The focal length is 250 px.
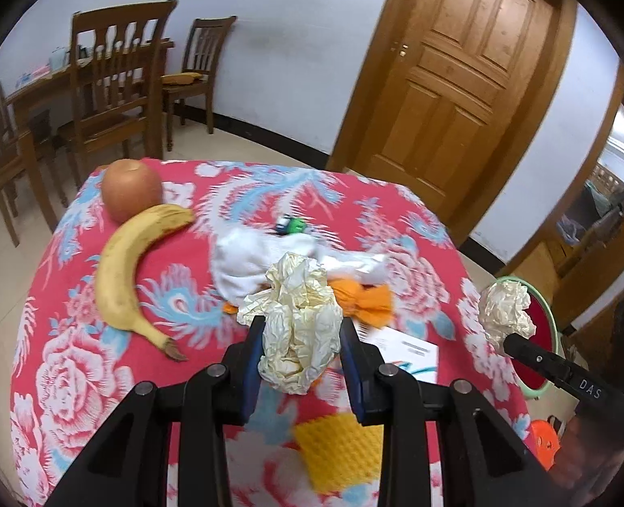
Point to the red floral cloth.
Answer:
(85, 375)

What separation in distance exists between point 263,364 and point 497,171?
1.46 meters

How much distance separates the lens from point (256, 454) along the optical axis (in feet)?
0.41

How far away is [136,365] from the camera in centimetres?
13.9

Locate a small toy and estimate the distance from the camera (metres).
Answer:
(291, 225), 0.265 metres

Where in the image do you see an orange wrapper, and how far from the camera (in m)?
[364,303], 0.199 m

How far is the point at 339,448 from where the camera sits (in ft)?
0.42

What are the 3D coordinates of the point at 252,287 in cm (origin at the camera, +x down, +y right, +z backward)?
(2.4, -4.2, -17.2)

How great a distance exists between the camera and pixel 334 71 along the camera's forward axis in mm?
1113

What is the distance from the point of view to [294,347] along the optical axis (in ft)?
0.31

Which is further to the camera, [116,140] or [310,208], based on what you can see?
[116,140]

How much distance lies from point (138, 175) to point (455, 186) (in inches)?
64.65

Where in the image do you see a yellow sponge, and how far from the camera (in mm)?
(340, 453), 126 mm

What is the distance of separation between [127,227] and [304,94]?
4.741ft

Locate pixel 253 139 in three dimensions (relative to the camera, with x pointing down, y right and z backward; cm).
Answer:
(-81.3, -41.2, -161.3)

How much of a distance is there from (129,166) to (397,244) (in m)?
0.34

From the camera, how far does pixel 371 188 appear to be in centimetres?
40.8

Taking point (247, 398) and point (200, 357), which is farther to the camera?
point (200, 357)

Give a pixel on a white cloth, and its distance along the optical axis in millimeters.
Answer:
(247, 262), 167 millimeters

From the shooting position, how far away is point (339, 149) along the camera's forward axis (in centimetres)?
139.4

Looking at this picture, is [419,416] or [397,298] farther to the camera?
[397,298]

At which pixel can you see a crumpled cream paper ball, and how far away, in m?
(295, 315), 0.100 m

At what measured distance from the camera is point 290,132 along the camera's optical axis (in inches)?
58.19
